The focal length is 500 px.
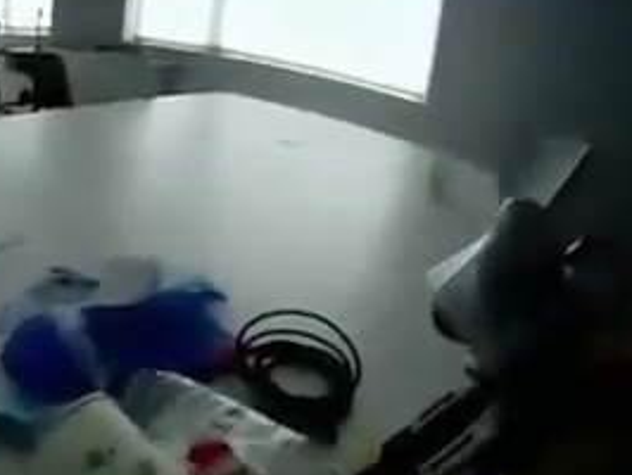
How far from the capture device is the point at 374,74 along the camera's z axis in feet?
7.53

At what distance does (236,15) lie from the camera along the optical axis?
2443mm

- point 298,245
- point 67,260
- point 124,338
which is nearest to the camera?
point 124,338

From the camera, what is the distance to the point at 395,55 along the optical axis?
2.22m

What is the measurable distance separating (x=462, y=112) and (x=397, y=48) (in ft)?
1.36

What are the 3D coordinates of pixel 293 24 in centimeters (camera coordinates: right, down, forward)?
(-6.6, -105.1, 235.7)

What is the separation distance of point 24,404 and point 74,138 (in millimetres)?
714

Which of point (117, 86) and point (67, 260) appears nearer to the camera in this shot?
point (67, 260)

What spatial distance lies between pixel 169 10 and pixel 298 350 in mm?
2661

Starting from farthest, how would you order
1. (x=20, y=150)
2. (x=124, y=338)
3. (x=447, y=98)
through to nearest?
(x=447, y=98) > (x=20, y=150) > (x=124, y=338)

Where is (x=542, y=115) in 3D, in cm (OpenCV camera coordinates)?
(99.8, -51.3, 196.4)

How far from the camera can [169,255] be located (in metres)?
0.53

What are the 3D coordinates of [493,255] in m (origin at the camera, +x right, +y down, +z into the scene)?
(0.085, 0.007, 0.230)

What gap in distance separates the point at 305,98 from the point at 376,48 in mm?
432

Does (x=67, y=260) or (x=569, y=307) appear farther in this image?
(x=67, y=260)

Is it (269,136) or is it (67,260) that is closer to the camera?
(67,260)

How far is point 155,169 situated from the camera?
2.542 ft

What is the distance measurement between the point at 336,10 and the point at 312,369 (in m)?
2.19

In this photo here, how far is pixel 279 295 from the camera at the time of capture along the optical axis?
19.88 inches

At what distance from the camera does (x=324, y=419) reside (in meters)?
0.36

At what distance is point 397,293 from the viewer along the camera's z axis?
56.1 cm

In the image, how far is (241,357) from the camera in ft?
1.31

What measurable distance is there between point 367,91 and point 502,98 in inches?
24.82
